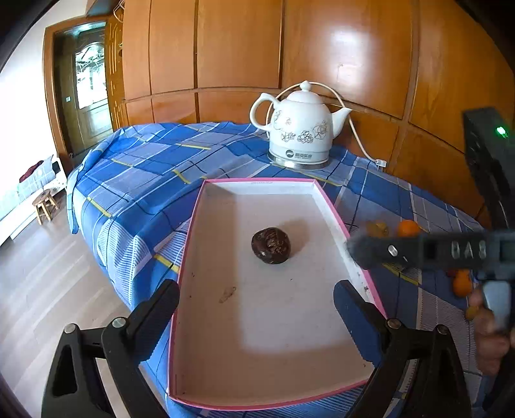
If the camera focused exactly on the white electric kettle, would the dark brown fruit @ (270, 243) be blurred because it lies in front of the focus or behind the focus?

in front of the focus

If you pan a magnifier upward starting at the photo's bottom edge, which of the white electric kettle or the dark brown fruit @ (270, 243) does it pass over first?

the dark brown fruit

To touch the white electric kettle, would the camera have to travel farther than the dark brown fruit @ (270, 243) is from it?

yes

